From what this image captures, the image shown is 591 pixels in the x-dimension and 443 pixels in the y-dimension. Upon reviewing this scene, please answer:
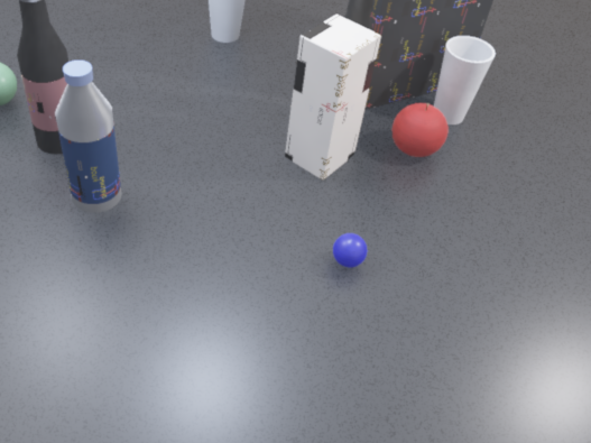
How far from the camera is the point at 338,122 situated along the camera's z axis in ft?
2.77

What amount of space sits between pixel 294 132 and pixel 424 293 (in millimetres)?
271

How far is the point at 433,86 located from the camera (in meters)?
1.06

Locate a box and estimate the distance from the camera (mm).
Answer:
[330,94], 812 mm

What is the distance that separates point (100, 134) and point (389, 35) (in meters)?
0.43

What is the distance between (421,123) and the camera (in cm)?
90.8

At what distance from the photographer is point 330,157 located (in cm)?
88.2

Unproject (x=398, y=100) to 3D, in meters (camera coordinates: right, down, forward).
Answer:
(0.158, -0.186, 1.043)

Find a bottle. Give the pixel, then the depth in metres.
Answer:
(40, 63), 0.782 metres

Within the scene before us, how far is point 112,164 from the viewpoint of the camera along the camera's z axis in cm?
78.5

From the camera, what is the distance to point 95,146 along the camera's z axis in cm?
74.5

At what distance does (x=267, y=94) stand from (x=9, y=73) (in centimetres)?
37.5

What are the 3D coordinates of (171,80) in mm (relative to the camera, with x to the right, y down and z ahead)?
(-193, -219, 1025)

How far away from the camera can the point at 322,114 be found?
2.750 feet

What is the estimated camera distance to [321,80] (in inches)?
31.82
